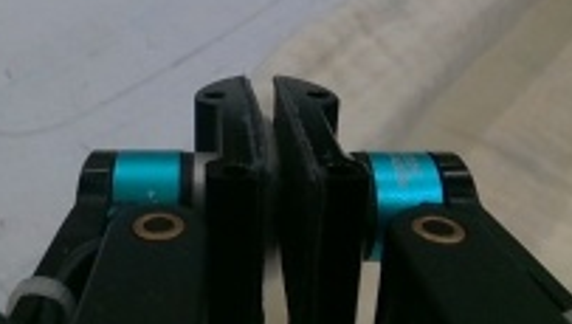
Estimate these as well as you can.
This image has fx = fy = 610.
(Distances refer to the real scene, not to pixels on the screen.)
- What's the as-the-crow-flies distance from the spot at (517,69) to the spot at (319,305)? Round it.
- 19cm
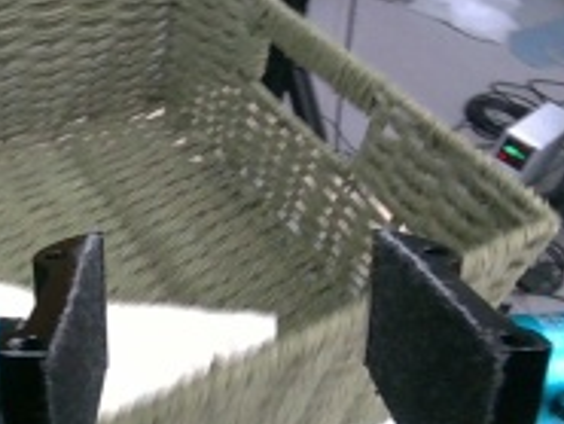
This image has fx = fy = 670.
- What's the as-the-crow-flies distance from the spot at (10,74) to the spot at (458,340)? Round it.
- 34cm
